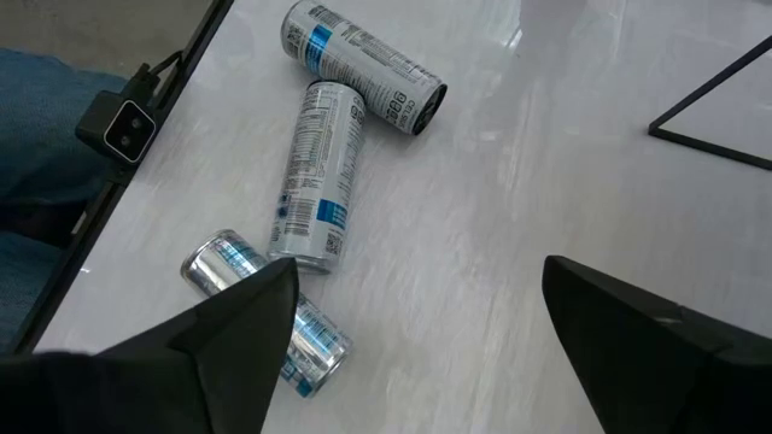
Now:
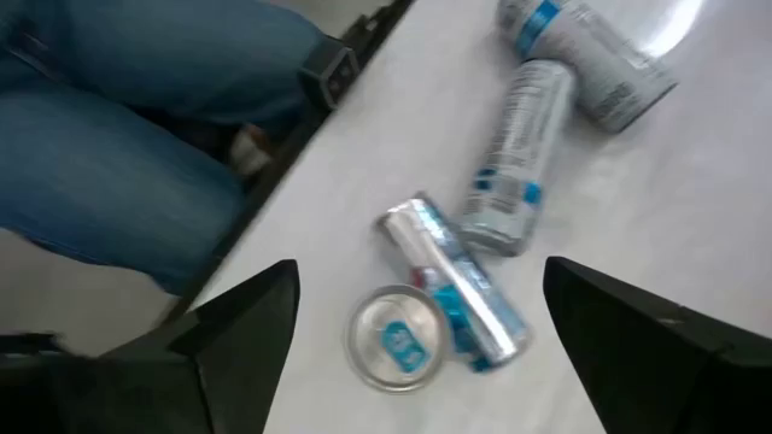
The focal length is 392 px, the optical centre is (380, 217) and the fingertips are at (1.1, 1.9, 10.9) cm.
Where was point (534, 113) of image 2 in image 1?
[320, 134]
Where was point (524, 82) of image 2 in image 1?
[308, 105]
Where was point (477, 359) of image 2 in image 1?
[299, 383]
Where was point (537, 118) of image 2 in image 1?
[324, 138]
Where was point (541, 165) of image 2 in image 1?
[332, 182]
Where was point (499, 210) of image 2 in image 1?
[297, 233]
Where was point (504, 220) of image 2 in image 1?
[304, 241]
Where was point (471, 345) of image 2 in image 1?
[292, 370]
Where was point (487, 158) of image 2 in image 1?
[285, 184]
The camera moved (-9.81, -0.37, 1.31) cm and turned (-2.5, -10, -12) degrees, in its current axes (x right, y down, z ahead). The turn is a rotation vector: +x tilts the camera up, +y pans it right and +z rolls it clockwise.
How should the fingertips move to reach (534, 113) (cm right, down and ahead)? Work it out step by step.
Match in image 1: (320, 134)
Lens distortion: small
With the camera's turn undone = (320, 134) rotated by (2.5, 10, 12) degrees = (408, 113)
Parallax in x = 408 − 534 = -126 px
Pixels from centre = 408 − 380 = 28 px
Depth = (focal length × move right − pixels from centre × move ahead) ÷ parallax = (392 × (-9.81) − 28 × 1.31) ÷ (-126) = (-3845.52 − 36.68) ÷ (-126) = -3882.2 ÷ (-126) = 30.8 cm
Right of the camera = (x − centre x) × depth ÷ focal length = (534 − 380) × 30.8 ÷ 392 = 12.1 cm
Down from the camera = (y − centre y) × depth ÷ focal length = (113 − 217) × 30.8 ÷ 392 = -8.2 cm
From the fingertips = (right, down, depth) − fingertips = (12.1, -8.2, 30.8) − (1.1, 1.9, 10.9) = (11.0, -10.1, 19.9) cm
If I closed now, would that point be between the fingertips? no
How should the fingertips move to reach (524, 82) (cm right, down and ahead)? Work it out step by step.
Match in image 1: (308, 105)
Lens distortion: small
With the camera's turn undone = (308, 105) rotated by (2.5, 10, 12) degrees = (403, 82)
Parallax in x = 403 − 524 = -121 px
Pixels from centre = 403 − 380 = 23 px
Depth = (focal length × move right − pixels from centre × move ahead) ÷ parallax = (392 × (-9.81) − 23 × 1.31) ÷ (-121) = (-3845.52 − 30.13) ÷ (-121) = -3875.65 ÷ (-121) = 32.0 cm
Right of the camera = (x − centre x) × depth ÷ focal length = (524 − 380) × 32.0 ÷ 392 = 11.8 cm
Down from the camera = (y − centre y) × depth ÷ focal length = (82 − 217) × 32.0 ÷ 392 = -11.0 cm
From the fingertips = (right, down, depth) − fingertips = (11.8, -11.0, 32.0) − (1.1, 1.9, 10.9) = (10.7, -12.9, 21.1) cm
If I closed now, would that point be between the fingertips? no
